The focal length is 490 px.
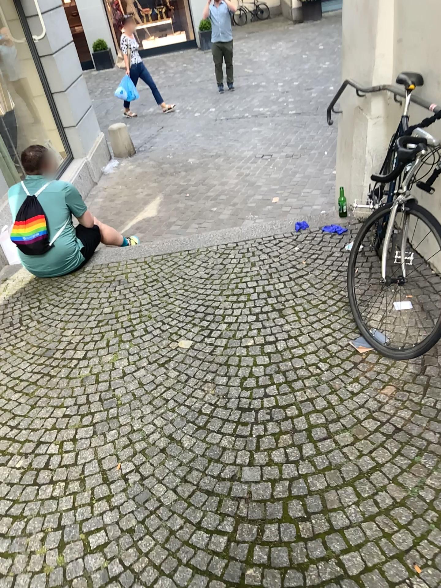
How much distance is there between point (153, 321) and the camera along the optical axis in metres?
2.79

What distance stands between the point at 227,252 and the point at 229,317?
2.66ft

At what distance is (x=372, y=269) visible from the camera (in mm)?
2807

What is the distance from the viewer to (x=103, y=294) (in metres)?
3.18

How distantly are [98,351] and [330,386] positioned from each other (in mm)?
1232

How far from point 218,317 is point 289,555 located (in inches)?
55.0

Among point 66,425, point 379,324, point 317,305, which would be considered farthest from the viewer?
point 317,305

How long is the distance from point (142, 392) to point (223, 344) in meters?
0.48

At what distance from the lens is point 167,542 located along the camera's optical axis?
5.29 feet

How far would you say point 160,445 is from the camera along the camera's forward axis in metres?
1.98

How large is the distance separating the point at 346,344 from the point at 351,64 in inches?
84.3

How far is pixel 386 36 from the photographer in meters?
2.78

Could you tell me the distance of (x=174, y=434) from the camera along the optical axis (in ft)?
6.62

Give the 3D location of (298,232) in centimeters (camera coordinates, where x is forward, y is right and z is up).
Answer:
(347, 56, 39)

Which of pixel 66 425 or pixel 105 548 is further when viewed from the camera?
pixel 66 425

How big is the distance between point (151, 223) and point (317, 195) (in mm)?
1676

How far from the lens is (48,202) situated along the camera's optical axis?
10.9ft

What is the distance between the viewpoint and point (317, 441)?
186 cm

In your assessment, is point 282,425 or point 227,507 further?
point 282,425

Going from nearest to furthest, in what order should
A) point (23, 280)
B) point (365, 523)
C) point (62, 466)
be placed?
point (365, 523) → point (62, 466) → point (23, 280)

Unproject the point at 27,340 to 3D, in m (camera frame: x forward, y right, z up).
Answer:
(2.82, -1.10, -0.30)

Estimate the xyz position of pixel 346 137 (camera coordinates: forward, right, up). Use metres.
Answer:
(3.62, 0.94, 1.11)
